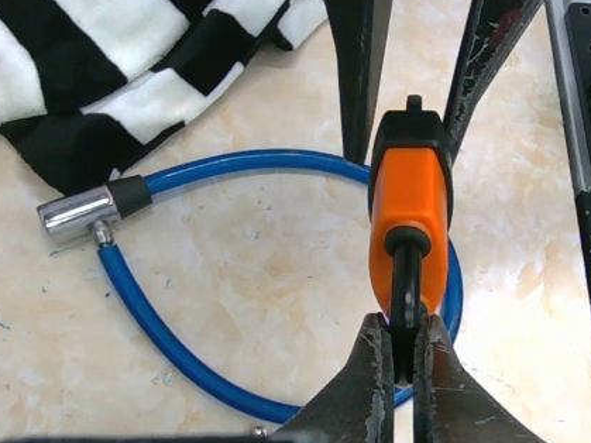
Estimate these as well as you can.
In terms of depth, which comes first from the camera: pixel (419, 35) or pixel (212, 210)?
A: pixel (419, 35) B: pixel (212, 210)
B
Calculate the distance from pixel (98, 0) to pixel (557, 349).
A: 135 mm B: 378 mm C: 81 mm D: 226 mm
B
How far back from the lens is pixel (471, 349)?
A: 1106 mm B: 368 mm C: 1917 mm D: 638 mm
B
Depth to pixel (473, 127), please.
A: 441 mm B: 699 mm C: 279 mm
A
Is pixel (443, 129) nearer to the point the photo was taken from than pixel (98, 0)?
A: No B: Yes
B
